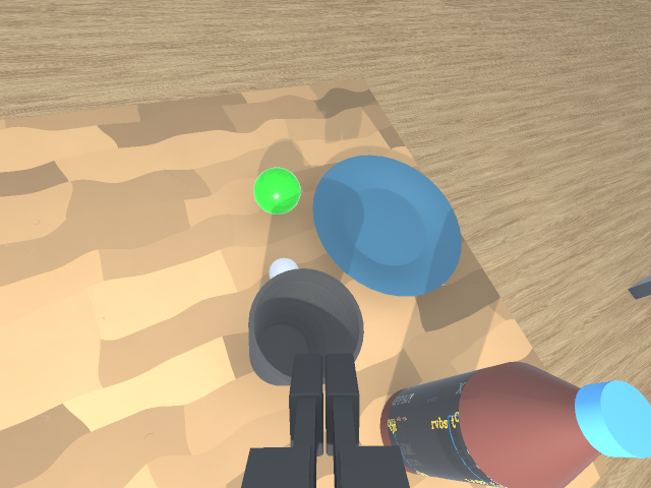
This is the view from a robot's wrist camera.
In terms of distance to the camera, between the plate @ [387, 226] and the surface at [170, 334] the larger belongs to the plate @ [387, 226].
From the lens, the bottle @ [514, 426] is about 7.5 inches away.
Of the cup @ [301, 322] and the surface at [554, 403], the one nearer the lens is the surface at [554, 403].
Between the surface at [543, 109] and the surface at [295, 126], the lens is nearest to the surface at [295, 126].
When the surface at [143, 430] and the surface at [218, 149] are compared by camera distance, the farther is the surface at [218, 149].
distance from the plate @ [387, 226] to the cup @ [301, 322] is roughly 5.9 inches
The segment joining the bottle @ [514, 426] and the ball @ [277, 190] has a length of 9.7 inches.
